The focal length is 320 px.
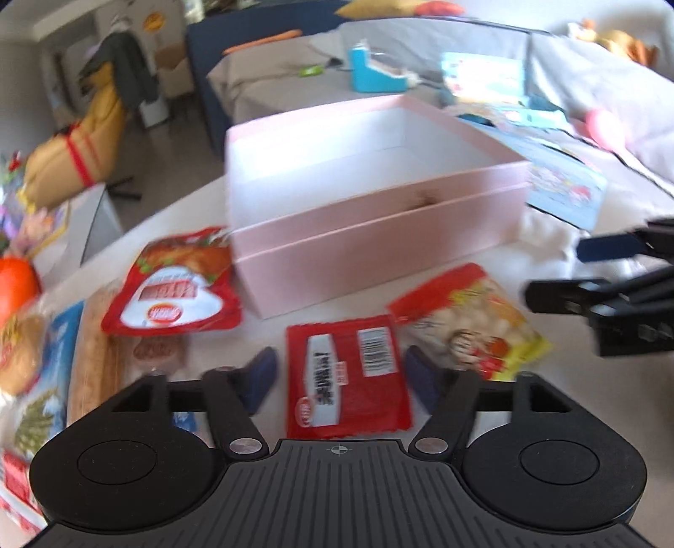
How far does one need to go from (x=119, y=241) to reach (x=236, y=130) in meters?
0.17

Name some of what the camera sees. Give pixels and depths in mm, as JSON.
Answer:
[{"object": "flat red snack packet", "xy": [348, 375], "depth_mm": 130}, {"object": "red pouch", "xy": [172, 286], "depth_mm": 191}, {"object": "empty pink box", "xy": [379, 228], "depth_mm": 167}]

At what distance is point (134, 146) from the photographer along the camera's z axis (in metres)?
2.52

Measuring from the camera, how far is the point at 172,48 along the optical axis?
6.270 ft

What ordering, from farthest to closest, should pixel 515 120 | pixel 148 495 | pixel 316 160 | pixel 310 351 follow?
pixel 515 120
pixel 316 160
pixel 310 351
pixel 148 495

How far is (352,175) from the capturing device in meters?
0.30

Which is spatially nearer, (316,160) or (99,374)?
(99,374)

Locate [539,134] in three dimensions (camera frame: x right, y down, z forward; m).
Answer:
(0.459, -0.328, 0.555)

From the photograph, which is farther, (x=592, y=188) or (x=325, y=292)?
(x=592, y=188)

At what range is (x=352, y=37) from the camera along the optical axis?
4.158 feet

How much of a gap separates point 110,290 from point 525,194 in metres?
0.31

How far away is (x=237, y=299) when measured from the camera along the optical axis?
197mm

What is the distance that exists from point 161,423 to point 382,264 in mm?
148

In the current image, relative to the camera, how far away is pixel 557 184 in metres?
0.41

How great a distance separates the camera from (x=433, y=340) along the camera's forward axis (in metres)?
0.15

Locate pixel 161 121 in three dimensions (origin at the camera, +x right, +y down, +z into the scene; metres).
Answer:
(-2.098, -1.872, 2.993)

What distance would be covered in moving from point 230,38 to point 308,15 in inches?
18.29

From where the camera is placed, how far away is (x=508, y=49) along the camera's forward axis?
69.7 centimetres
